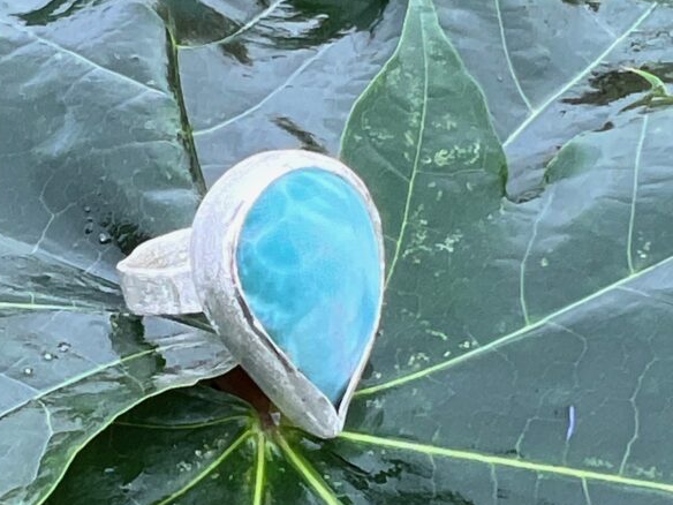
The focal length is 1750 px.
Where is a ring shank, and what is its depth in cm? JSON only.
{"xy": [160, 277], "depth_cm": 16.2}
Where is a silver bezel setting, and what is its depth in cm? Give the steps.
Pixel: (231, 293)
Opposite edges: (240, 161), (307, 430)
Apparent size = √((307 − 240)² + (430 − 161)²) = 277 px
True size ≈ 2.4 cm
Distance = focal length × true size / apparent size = 1750 × 2.4 / 277 = 15.2 cm
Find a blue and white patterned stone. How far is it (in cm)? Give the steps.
Pixel: (312, 273)
Opposite edges: (295, 170), (335, 404)
Apparent size = √((335 − 295)² + (404 − 170)²) = 237 px
True size ≈ 2.1 cm
Distance = focal length × true size / apparent size = 1750 × 2.1 / 237 = 15.5 cm
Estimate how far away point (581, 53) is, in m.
0.203
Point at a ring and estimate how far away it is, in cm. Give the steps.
Pixel: (278, 279)
Opposite edges: (219, 178), (348, 405)
Apparent size = √((348 − 219)² + (405 − 178)²) = 261 px
True size ≈ 2.3 cm
Distance = focal length × true size / apparent size = 1750 × 2.3 / 261 = 15.4 cm
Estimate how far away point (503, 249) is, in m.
0.170
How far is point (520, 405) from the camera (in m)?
0.166
